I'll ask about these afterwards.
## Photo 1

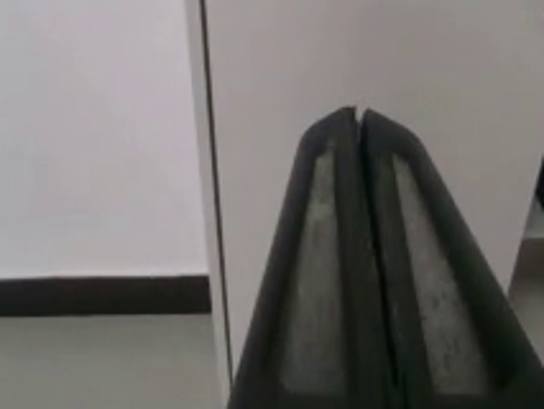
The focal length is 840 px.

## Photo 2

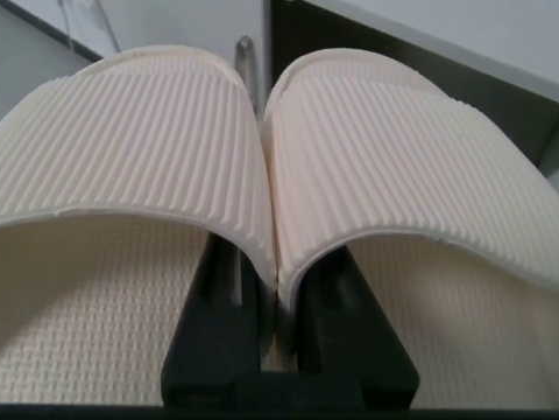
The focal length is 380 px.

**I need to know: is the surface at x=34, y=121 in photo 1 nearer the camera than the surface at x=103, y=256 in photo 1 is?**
Yes.

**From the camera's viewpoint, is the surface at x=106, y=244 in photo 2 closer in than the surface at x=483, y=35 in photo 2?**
Yes.

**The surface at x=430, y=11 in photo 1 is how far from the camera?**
Somewhere near 0.596 m.

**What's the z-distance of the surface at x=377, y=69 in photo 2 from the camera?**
About 0.171 m.

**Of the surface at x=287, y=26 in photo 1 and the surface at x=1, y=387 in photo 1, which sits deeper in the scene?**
The surface at x=1, y=387 in photo 1 is the more distant one.

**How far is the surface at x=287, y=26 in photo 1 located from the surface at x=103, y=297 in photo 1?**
0.749 m

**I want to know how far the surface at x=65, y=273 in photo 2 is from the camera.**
It's roughly 0.121 m from the lens.

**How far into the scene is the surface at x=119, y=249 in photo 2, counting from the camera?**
It's about 0.129 m away.

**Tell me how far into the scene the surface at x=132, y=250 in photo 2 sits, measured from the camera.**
The surface at x=132, y=250 in photo 2 sits about 0.129 m away.

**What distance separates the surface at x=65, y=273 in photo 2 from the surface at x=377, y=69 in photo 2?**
About 0.148 m apart.

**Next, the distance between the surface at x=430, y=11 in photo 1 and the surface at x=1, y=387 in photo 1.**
They're about 0.877 m apart.

